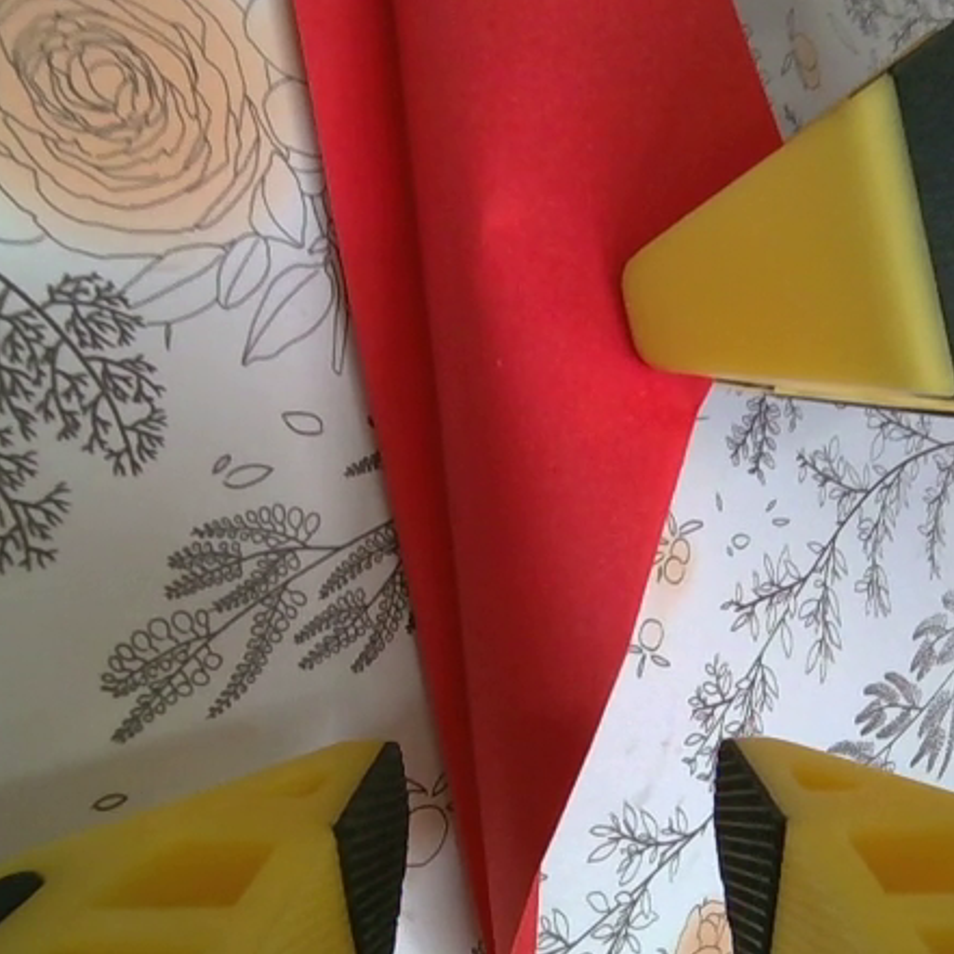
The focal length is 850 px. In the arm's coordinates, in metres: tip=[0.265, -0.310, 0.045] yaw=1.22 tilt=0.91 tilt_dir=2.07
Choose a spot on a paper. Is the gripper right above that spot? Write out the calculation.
Paper: pixel (518, 377)
Spot straight below the gripper: (453, 753)
Error right in the picture ~ 0.001 m
Error up in the picture ~ 0.048 m
Picture right, in the arm's axes = (cos(yaw), sin(yaw)) = (cos(1.22), sin(1.22)) = (0.344, 0.939)
Picture up, in the arm's axes = (-sin(yaw), cos(yaw)) = (-0.939, 0.344)
Move = error right * picture right + error up * picture up = 0.001 * (0.344, 0.939) + 0.048 * (-0.939, 0.344) = (-0.045, 0.017) m
New position = tip + move = (0.265, -0.310) + (-0.045, 0.017) = (0.220, -0.293) m
Distance to move = sqrt((-0.045)**2 + 0.017**2) = 0.048 m
Lined up (within 0.02 m)? 0.048 >= 0.02, so no
